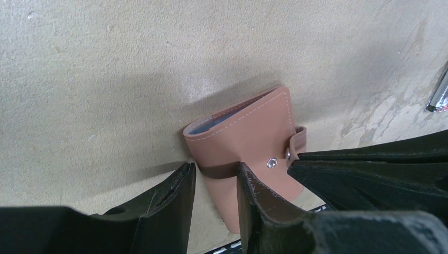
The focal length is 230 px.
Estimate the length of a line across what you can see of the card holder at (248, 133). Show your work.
Real span: about 8.1 cm
Edge pixels: (205, 181), (305, 137)
Span in pixels = sqrt((305 - 205)^2 + (181 - 137)^2) = 109 px
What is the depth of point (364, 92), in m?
0.209
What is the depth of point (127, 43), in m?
0.108
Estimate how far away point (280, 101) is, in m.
0.145
